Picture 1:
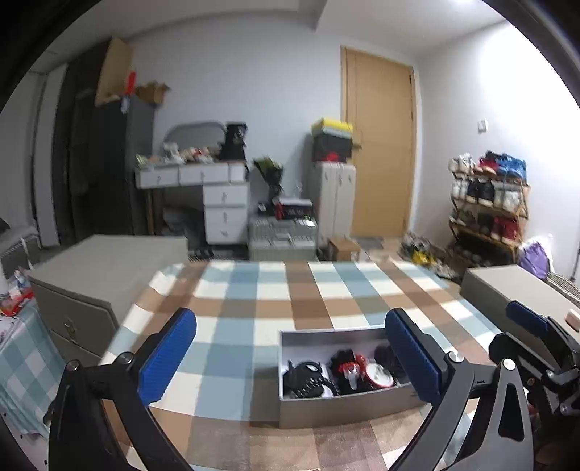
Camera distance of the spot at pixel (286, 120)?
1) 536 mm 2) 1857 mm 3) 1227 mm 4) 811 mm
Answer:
2
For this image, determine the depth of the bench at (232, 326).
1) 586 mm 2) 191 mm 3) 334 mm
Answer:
3
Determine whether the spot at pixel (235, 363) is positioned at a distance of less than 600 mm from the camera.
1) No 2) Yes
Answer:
2
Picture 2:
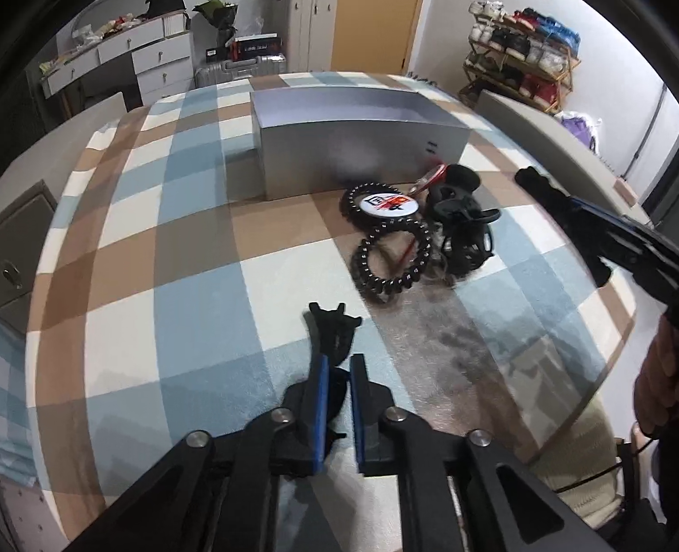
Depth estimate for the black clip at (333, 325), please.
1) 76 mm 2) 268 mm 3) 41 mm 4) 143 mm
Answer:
4
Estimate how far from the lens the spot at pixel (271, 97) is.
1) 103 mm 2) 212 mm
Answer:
2
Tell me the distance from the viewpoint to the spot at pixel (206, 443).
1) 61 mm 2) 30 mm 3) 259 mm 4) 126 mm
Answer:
1
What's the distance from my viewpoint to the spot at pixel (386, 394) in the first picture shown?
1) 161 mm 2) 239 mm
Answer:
1
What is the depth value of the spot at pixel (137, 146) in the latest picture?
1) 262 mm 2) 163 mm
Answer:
1
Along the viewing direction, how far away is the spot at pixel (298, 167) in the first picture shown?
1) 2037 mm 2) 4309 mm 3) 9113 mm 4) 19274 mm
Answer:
1
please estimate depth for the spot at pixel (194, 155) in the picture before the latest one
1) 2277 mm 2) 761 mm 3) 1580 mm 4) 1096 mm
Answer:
3
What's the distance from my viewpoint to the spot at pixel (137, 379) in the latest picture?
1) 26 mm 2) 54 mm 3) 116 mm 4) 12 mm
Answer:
3
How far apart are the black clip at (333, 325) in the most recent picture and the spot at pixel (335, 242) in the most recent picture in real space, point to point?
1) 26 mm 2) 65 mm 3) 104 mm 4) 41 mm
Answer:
2
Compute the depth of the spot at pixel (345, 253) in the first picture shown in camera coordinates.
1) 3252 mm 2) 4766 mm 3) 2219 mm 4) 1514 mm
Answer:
4
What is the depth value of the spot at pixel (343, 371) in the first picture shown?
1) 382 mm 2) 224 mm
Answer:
2
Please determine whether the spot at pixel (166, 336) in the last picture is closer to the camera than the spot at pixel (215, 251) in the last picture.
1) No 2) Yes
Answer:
2
